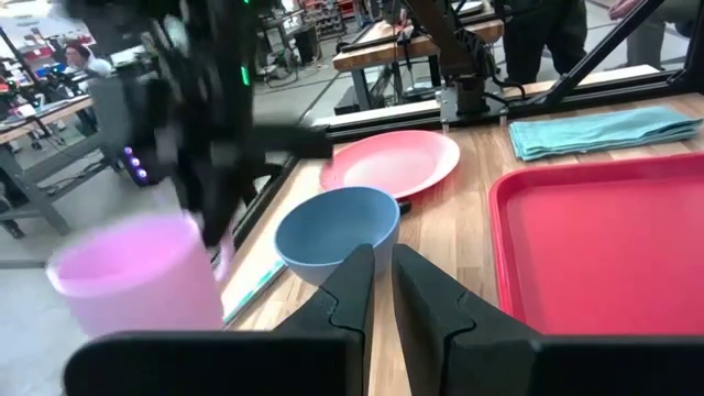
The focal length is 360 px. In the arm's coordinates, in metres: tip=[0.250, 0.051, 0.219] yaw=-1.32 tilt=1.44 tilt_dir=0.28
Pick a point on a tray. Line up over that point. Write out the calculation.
Tray: at (597, 223)
Going straight down, the gripper lands: below the picture
Offset right in the picture ≈ 0.224 m
Offset up in the picture ≈ 0.258 m
Picture right, in the arm's axes = (cos(yaw), sin(yaw)) = (cos(-1.32), sin(-1.32)) = (0.248, -0.969)
Picture up, in the arm's axes = (-sin(yaw), cos(yaw)) = (0.969, 0.248)
Move = offset right × picture right + offset up × picture up = 0.224 × (0.248, -0.969) + 0.258 × (0.969, 0.248) = (0.306, -0.153) m
Target = tip + move = (0.250, 0.051) + (0.306, -0.153) = (0.556, -0.102) m
Distance to move = √(0.306² + (-0.153)²) = 0.342 m
Already lined up (within 0.02 m)? 0.342 ≥ 0.02, so no
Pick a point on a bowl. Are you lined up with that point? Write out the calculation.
Bowl: at (348, 218)
Going straight down, the gripper lands: below the picture
Offset right in the picture ≈ -0.063 m
Offset up in the picture ≈ 0.328 m
Picture right, in the arm's axes = (cos(yaw), sin(yaw)) = (cos(-1.32), sin(-1.32)) = (0.248, -0.969)
Picture up, in the arm's axes = (-sin(yaw), cos(yaw)) = (0.969, 0.248)
Move = offset right × picture right + offset up × picture up = -0.063 × (0.248, -0.969) + 0.328 × (0.969, 0.248) = (0.302, 0.142) m
Target = tip + move = (0.250, 0.051) + (0.302, 0.142) = (0.552, 0.193) m
Distance to move = √(0.302² + 0.142²) = 0.334 m
Lined up (within 0.02 m)? 0.334 ≥ 0.02, so no
